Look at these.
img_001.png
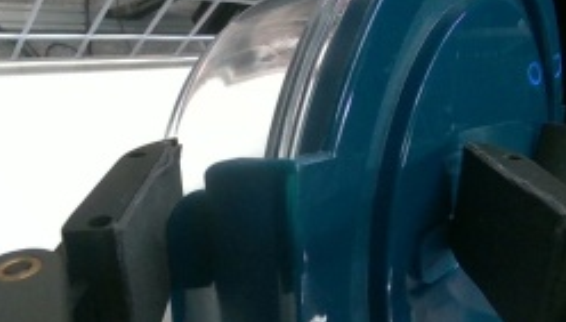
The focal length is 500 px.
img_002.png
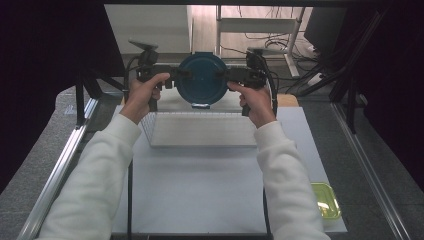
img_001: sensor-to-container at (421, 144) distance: 101 mm.
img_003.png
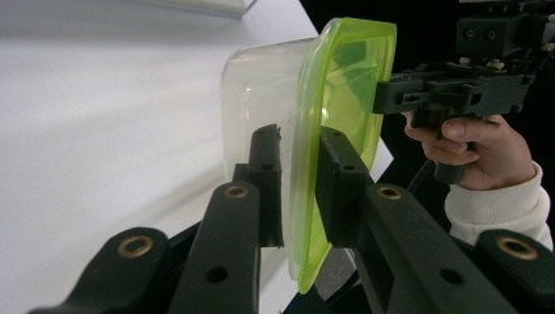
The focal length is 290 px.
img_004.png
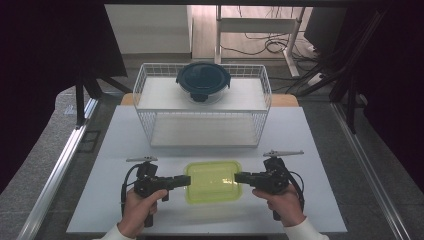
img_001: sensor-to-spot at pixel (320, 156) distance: 81 mm.
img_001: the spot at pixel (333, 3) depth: 94 mm.
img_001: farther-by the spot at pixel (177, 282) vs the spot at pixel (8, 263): 21 mm.
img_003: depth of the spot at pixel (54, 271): 142 mm.
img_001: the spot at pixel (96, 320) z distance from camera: 77 mm.
